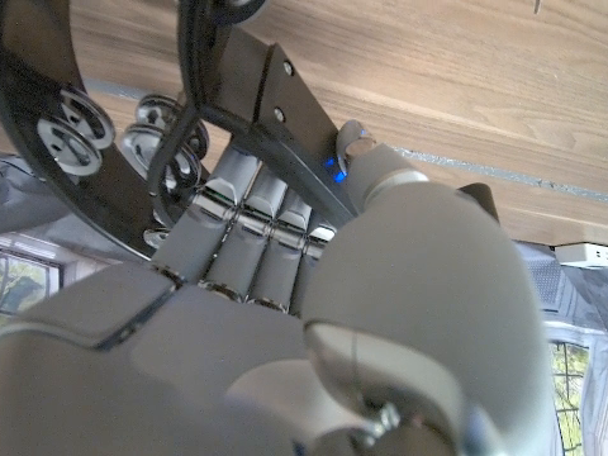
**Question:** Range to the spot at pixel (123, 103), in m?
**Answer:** 0.314 meters

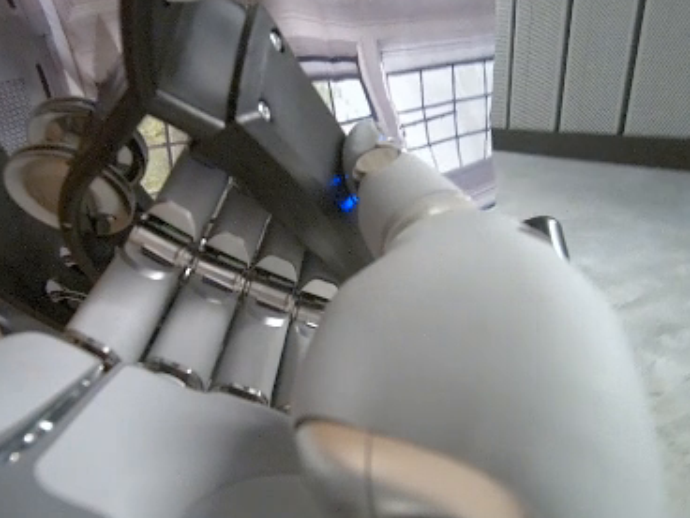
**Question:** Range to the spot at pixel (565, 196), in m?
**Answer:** 1.213 meters

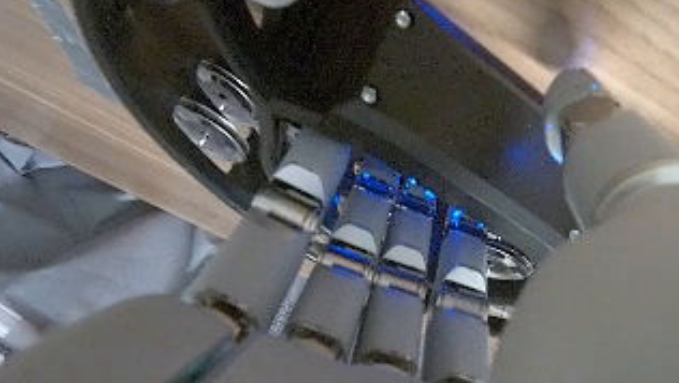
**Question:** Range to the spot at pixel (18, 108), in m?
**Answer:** 0.448 meters

